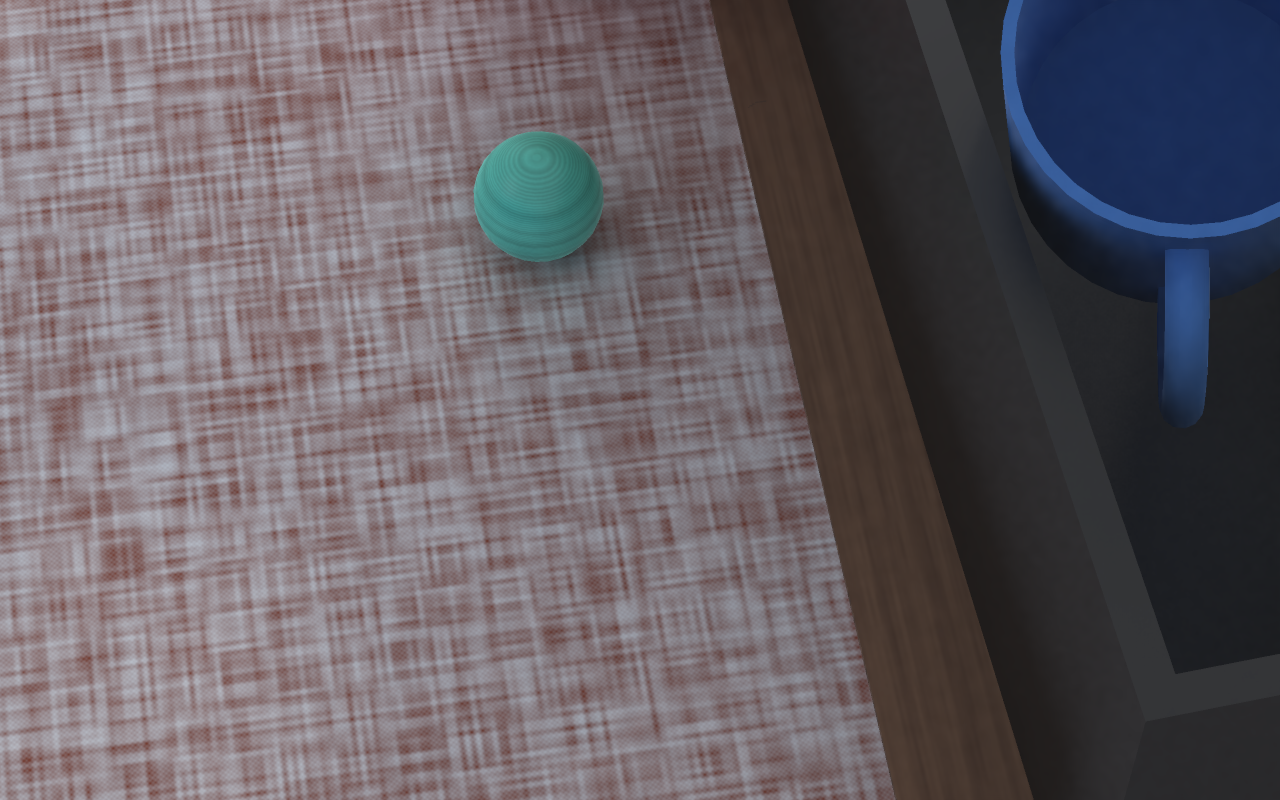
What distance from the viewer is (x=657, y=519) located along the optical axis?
849mm

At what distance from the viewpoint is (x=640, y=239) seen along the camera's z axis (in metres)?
0.896

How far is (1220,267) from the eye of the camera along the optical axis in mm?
777

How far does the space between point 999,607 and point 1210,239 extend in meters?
0.119

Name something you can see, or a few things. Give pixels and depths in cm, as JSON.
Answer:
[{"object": "mug", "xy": [1151, 152], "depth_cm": 83.7}]

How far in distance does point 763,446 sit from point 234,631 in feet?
0.473

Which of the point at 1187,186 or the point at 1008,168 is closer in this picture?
the point at 1187,186

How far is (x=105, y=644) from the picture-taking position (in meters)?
0.830

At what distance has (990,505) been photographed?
0.792m

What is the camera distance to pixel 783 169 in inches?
35.68

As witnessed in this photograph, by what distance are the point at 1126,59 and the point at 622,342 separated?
0.151 metres

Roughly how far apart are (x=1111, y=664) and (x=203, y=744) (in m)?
0.237

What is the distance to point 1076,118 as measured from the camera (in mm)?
840

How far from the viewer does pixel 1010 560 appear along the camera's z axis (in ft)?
2.563

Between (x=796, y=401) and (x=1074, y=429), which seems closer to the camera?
(x=1074, y=429)

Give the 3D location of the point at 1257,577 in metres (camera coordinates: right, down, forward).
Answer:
(0.155, 0.045, 0.834)

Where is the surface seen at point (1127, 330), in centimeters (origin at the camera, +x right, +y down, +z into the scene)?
(12.8, -1.8, 87.4)

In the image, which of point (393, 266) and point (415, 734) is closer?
point (415, 734)
